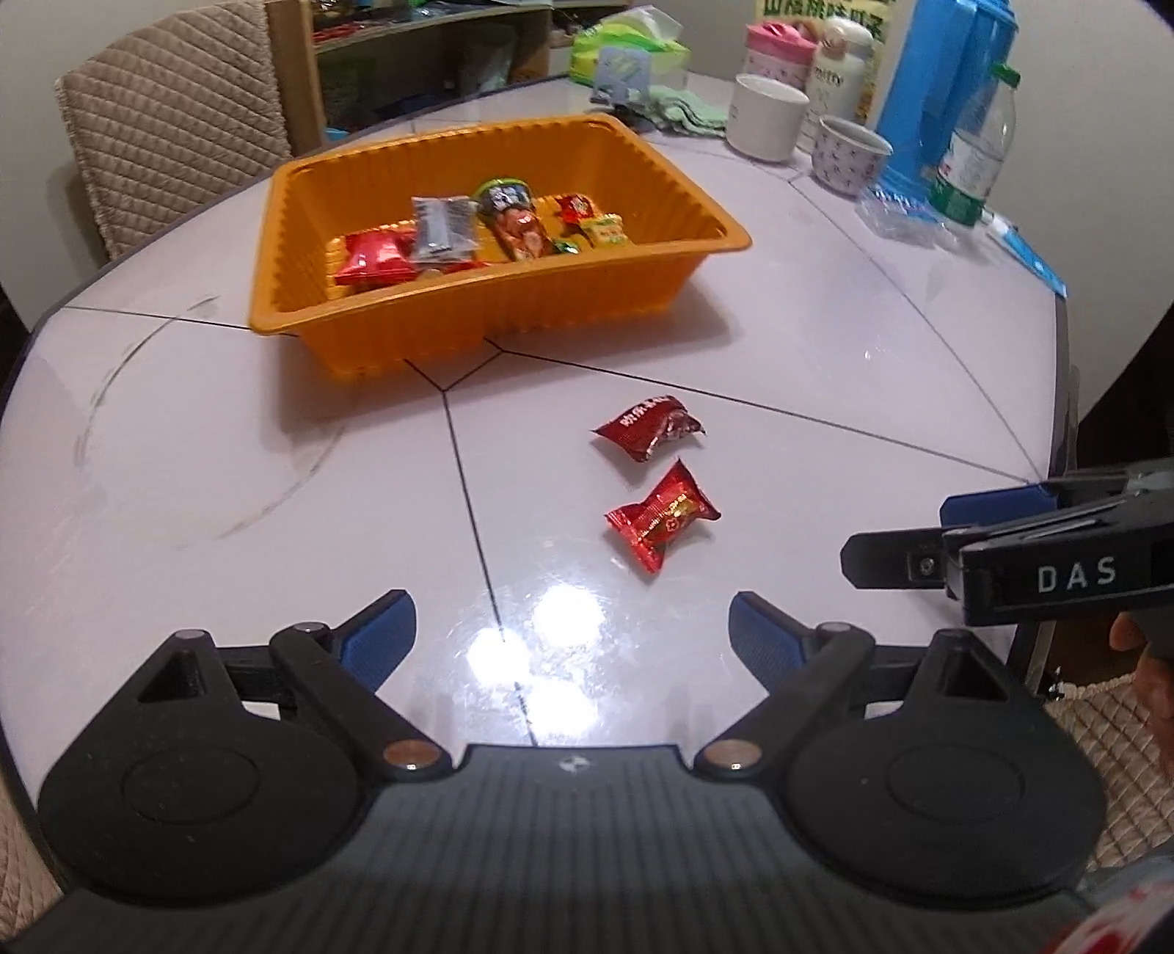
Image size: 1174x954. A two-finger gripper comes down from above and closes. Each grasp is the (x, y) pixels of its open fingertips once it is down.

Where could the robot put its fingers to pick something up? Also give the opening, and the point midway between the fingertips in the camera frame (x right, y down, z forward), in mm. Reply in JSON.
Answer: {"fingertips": [[599, 484], [691, 393]], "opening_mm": 81, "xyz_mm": [39, -15, 281]}

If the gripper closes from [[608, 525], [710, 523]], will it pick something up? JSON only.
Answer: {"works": false, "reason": "too_narrow"}

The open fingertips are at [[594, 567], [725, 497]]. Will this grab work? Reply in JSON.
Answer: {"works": true}

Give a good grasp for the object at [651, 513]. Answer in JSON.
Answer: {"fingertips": [[626, 489], [695, 562]]}

